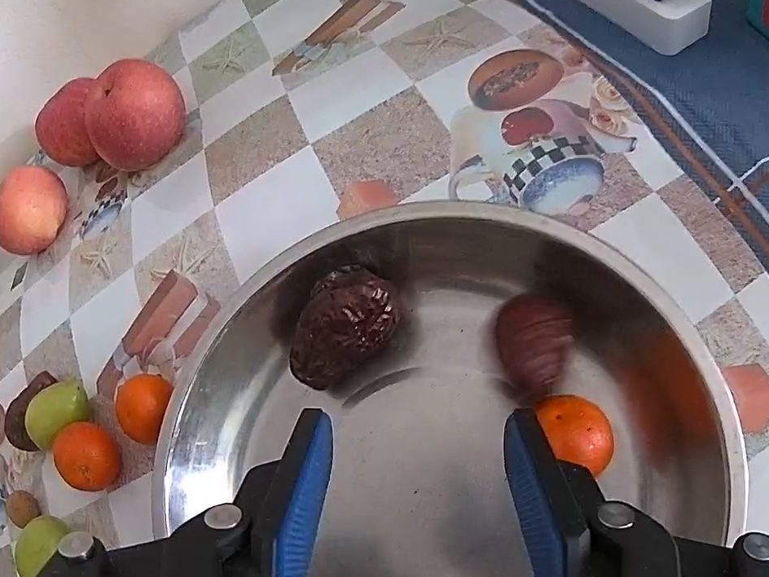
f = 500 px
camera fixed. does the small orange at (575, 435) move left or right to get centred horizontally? left
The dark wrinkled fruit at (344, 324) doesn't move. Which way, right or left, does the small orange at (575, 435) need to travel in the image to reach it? left
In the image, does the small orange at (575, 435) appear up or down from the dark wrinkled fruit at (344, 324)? down
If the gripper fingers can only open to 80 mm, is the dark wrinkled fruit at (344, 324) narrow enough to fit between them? yes
